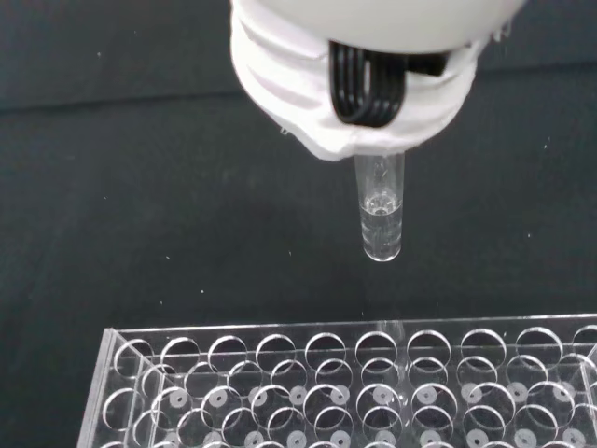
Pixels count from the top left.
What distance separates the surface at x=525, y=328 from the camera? 31.6cm.
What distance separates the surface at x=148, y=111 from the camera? 46.8cm.
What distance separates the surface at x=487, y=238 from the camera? 36.4cm.
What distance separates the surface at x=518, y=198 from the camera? 37.7cm.
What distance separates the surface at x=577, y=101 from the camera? 41.6cm.
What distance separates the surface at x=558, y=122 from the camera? 40.7cm.
